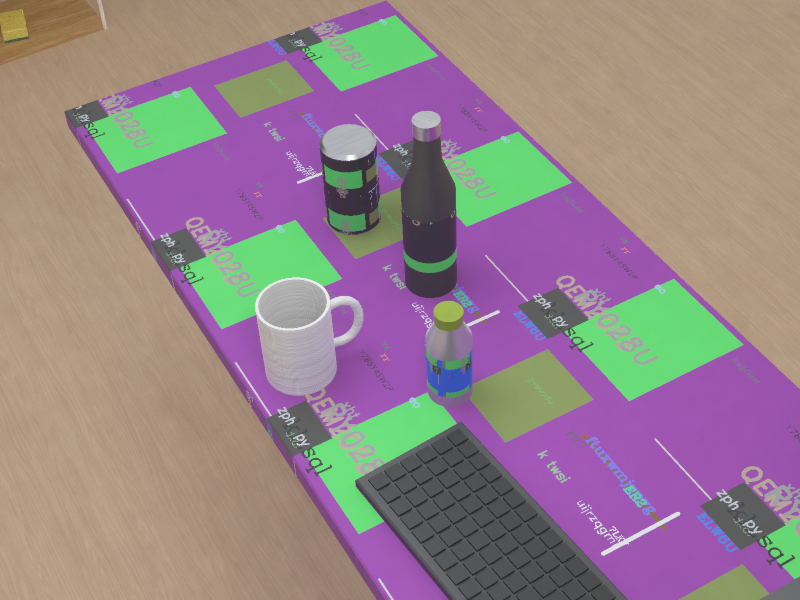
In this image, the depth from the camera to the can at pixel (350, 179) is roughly 1.53 metres.
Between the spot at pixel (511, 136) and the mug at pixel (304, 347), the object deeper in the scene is the spot at pixel (511, 136).
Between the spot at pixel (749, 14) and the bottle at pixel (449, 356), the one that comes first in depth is the bottle at pixel (449, 356).
